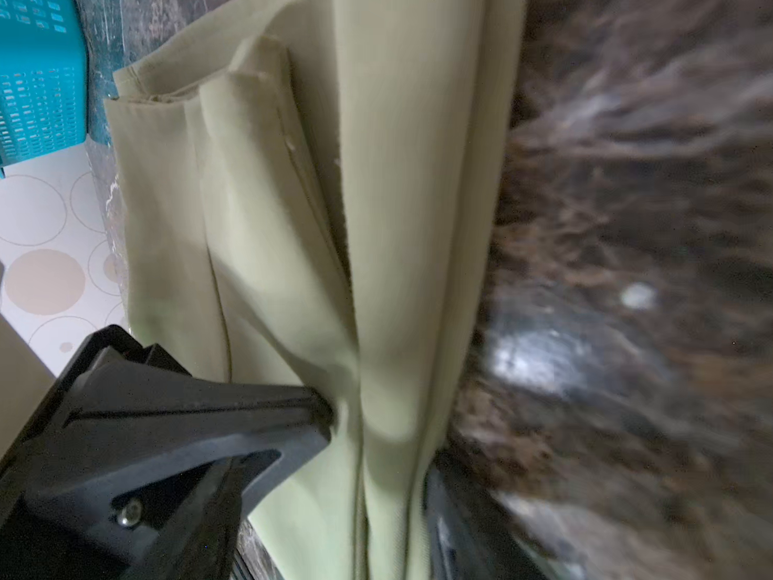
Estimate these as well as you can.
Against the teal perforated basket at pixel (0, 11), in depth from the camera, the cloth at pixel (309, 215) is closer.
If the robot picked up the teal perforated basket at pixel (0, 11), it would carry it to the cloth at pixel (309, 215) by moving it to the right in the frame.
In image terms, the vertical direction the teal perforated basket at pixel (0, 11) must move to reach the cloth at pixel (309, 215) is down.
